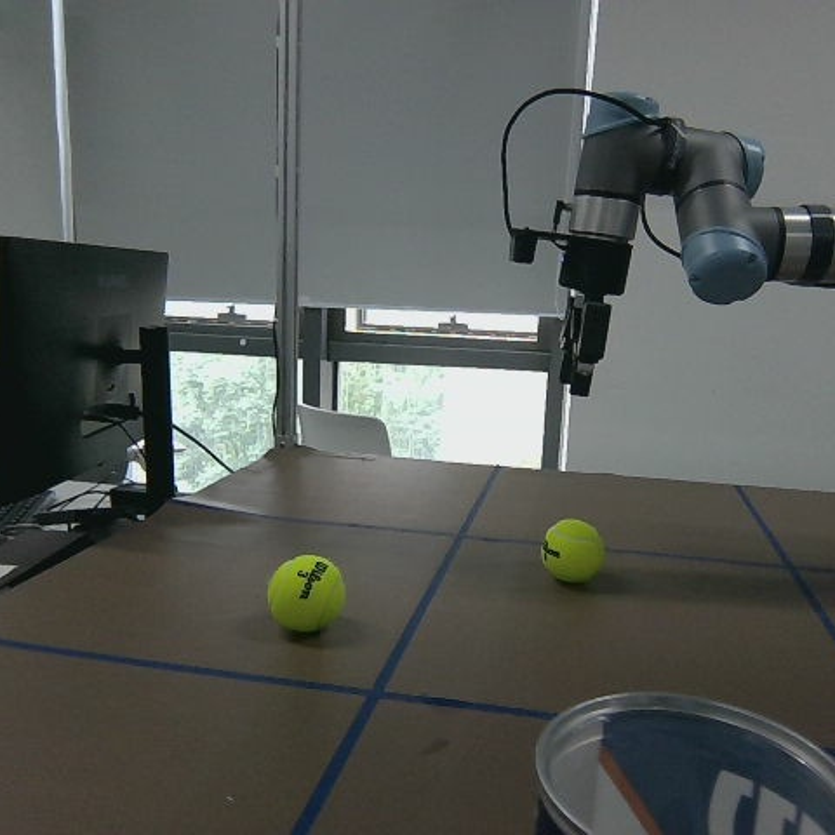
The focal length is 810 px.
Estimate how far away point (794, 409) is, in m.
1.753
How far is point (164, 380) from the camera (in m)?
1.031
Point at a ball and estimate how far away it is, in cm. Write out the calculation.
Pixel: (307, 592)
Edges: (268, 594), (345, 594)
Span in pixels = 345 - 268 = 77 px
Actual span ≈ 6.6 cm
Depth = focal length × actual span / span in pixels = 810 × 6.6 / 77 = 69.4 cm
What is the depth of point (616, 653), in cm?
69.6
